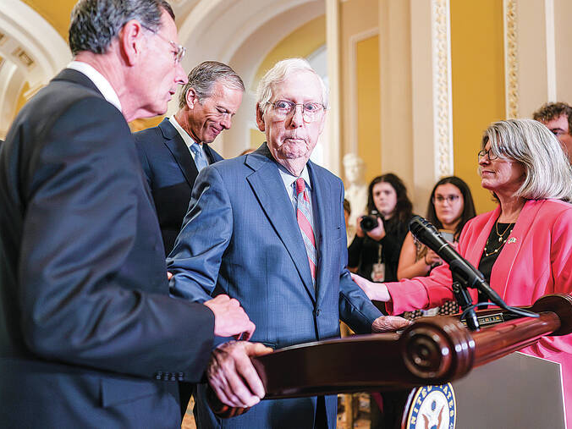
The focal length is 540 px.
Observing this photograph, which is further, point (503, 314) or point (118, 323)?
point (503, 314)

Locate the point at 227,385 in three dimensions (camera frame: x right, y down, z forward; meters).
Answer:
(-0.11, 0.32, 1.02)

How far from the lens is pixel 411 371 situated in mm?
839

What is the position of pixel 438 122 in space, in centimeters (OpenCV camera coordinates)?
(121, -73, 431)

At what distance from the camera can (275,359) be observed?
39.3 inches

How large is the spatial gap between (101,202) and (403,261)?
2839 mm

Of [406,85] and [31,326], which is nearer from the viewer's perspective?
[31,326]

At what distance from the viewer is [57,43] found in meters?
9.86

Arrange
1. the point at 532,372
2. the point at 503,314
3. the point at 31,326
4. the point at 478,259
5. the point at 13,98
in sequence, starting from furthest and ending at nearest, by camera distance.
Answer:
the point at 13,98, the point at 478,259, the point at 532,372, the point at 503,314, the point at 31,326

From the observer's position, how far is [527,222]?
6.13 ft

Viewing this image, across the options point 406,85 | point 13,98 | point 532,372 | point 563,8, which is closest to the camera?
point 532,372

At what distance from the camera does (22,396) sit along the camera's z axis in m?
0.93

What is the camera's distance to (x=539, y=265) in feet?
5.80

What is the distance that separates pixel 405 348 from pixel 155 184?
1.55 metres

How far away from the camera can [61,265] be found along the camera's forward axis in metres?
0.83

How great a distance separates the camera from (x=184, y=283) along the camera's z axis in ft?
4.38

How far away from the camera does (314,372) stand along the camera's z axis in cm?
95

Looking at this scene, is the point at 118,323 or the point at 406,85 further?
the point at 406,85

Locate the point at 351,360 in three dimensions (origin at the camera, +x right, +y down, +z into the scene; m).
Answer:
(0.11, 0.24, 0.91)

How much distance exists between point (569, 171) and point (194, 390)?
5.33 ft

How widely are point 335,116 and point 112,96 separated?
5188mm

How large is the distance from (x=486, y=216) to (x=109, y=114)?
167 centimetres

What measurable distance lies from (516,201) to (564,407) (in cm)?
76
